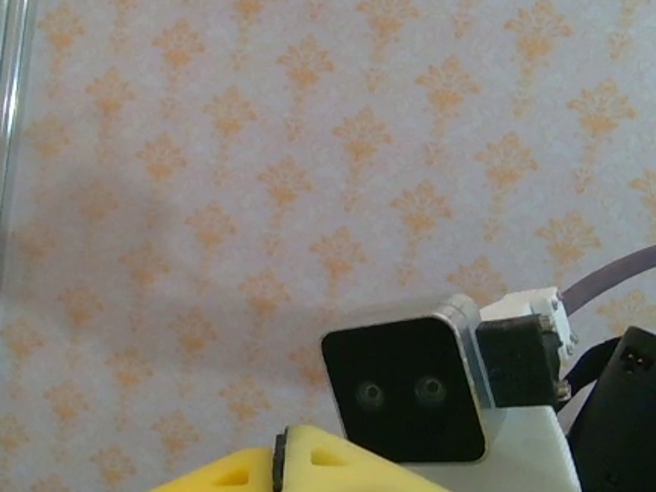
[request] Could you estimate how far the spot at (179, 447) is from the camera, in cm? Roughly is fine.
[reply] The camera is 68cm from the spot at (179, 447).
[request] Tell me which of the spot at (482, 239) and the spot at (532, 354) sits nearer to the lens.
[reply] The spot at (532, 354) is closer.
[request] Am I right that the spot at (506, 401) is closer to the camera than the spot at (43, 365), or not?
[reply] Yes.
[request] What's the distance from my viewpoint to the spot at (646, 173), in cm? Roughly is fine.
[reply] It's roughly 58cm from the lens.
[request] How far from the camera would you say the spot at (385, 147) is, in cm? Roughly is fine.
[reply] Its depth is about 61cm.
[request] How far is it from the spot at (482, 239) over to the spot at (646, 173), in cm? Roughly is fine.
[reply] Approximately 16cm.
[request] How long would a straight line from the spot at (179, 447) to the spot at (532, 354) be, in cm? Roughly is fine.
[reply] Looks like 60cm.
